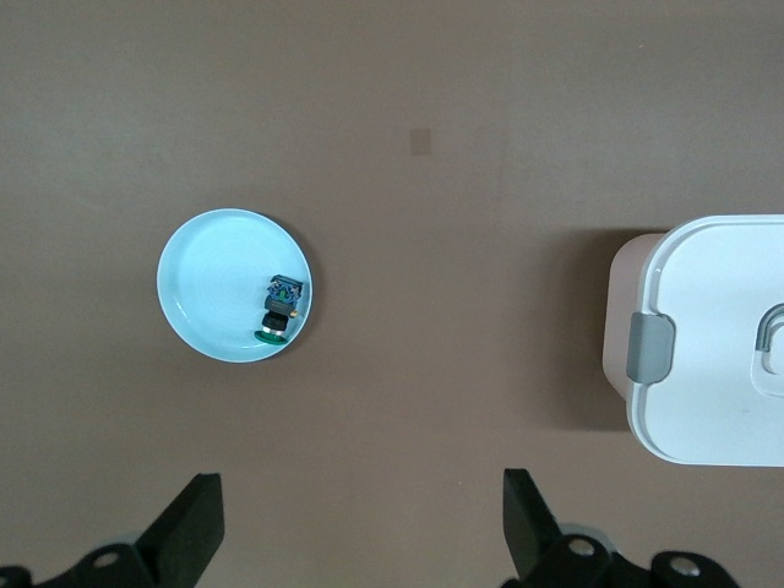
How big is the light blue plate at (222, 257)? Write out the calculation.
Real size ≈ 18.3 cm
Edges: (157, 286), (310, 286)
Apparent size = 310 - 157 = 153 px
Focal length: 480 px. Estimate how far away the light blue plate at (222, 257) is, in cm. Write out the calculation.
Distance = focal length × real size / apparent size = 480 × 18.3 / 153 = 57.4 cm
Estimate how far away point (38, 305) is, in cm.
59.0
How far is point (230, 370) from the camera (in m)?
0.602
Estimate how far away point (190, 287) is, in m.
0.577
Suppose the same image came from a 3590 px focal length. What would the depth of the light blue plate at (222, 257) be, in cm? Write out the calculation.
Distance = focal length × real size / apparent size = 3590 × 18.3 / 153 = 429.4 cm
